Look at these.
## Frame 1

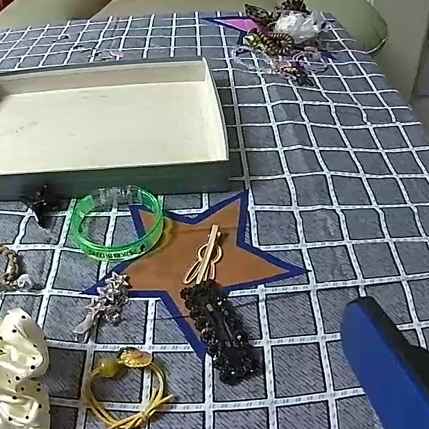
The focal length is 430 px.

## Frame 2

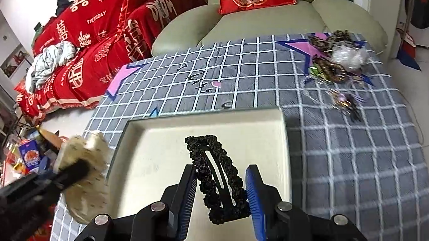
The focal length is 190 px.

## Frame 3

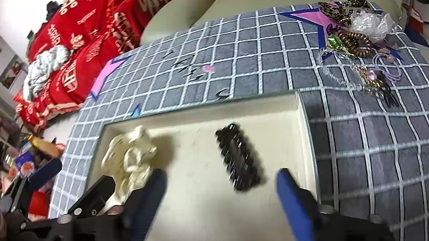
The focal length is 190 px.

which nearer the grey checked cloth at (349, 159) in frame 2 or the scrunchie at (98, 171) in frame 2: the scrunchie
